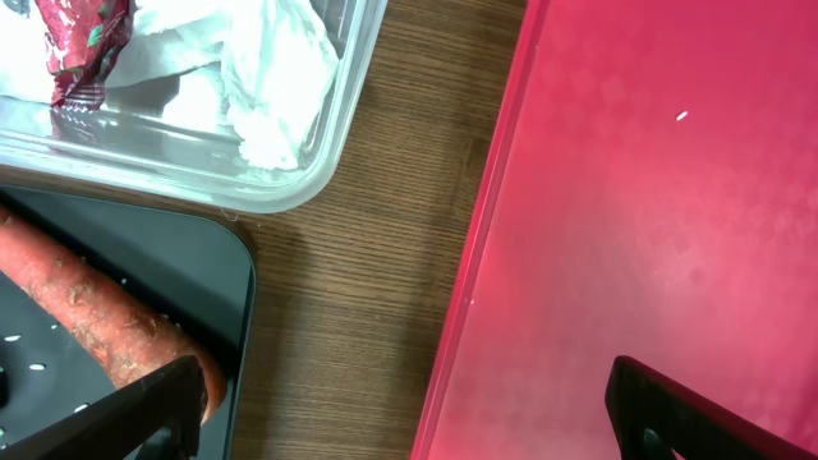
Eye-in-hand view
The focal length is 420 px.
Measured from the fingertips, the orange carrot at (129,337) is 0.145 meters away.
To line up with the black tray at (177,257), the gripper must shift left.
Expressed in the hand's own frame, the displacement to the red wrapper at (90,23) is 0.112 meters to the left, 0.074 meters up and 0.091 meters forward.
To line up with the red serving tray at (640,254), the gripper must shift right.
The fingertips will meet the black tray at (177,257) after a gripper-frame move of 0.113 meters to the left, 0.028 meters down and 0.104 meters forward.
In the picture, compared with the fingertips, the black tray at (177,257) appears higher.
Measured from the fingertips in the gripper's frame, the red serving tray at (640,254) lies 0.135 meters to the right, 0.045 meters down and 0.138 meters forward.
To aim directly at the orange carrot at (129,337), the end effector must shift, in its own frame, down.
